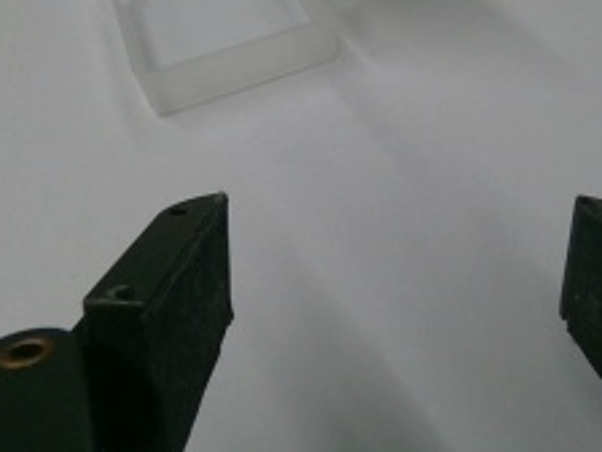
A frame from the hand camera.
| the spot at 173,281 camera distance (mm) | 77 |
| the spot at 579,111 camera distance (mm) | 180 |
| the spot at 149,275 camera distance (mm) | 76 |
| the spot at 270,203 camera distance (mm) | 177 |
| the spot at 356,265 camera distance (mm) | 162 |
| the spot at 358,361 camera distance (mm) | 148 |
